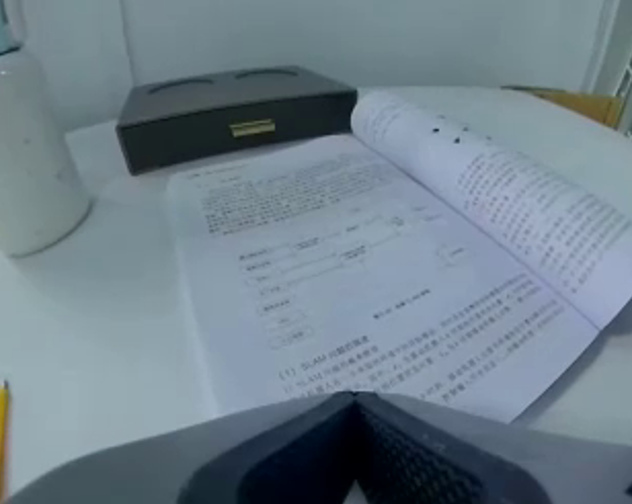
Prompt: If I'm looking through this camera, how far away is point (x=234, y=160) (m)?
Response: 0.273

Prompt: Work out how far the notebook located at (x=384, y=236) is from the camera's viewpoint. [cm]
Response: 19.0

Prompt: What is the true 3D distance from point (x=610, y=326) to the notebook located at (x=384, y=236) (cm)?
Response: 14.8

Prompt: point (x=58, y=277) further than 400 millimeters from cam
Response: nope

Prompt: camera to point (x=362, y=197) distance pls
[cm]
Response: 22.4

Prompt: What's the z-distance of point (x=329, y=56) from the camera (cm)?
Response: 58.0

